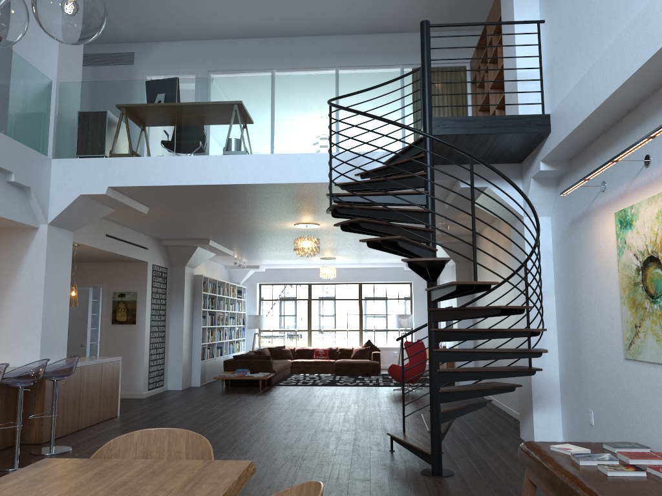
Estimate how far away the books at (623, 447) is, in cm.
406.6
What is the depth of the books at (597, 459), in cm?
373.3
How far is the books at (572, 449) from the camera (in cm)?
405.1
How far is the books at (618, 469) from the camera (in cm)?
346.6
